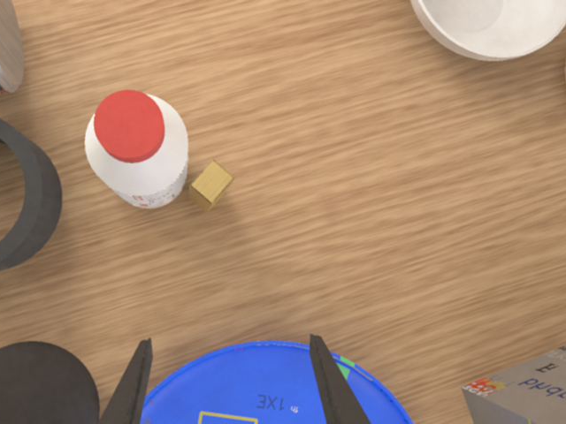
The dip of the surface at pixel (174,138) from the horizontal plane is 63 deg.
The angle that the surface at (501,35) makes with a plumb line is 59 deg.
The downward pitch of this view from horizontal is 78 deg.
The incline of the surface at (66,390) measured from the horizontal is 88 deg.
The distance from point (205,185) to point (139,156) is 7 cm.
